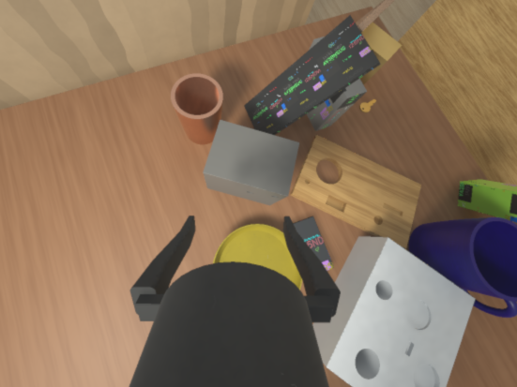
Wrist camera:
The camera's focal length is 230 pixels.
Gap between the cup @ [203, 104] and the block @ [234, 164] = 12 mm
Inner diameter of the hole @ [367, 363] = 30 mm
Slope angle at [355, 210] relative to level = 0°
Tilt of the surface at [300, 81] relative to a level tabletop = 48°
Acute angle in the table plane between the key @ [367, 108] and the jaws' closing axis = 51°
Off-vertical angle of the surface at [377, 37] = 90°
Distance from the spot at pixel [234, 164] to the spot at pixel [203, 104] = 139 mm
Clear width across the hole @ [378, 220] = 15 mm
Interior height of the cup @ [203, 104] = 90 mm
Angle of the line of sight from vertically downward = 13°
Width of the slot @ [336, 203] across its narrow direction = 16 mm
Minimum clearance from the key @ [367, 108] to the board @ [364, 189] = 91 mm
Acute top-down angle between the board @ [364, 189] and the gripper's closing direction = 25°
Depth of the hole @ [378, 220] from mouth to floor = 9 mm
